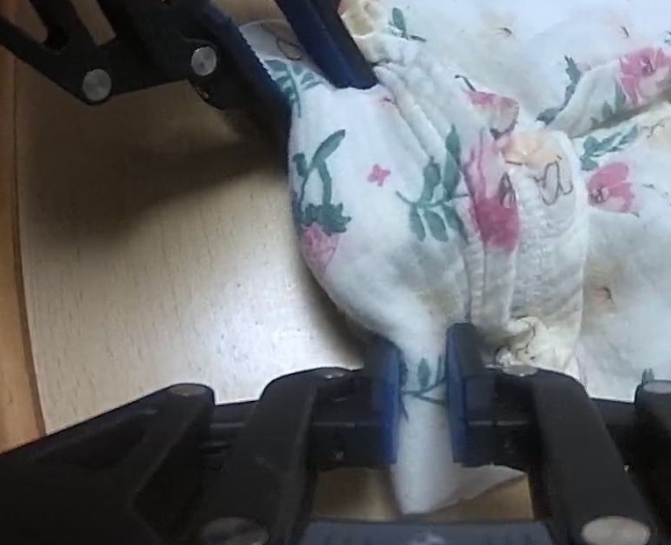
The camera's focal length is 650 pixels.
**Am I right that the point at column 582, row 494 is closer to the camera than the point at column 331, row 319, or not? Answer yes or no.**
Yes

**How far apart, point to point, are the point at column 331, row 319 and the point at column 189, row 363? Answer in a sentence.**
It's about 4.0 centimetres.

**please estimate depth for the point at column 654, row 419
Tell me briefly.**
Approximately 7.9 centimetres.

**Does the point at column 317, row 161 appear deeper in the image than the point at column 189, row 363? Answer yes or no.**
No

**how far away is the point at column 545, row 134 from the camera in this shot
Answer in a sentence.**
That's 14.1 centimetres.

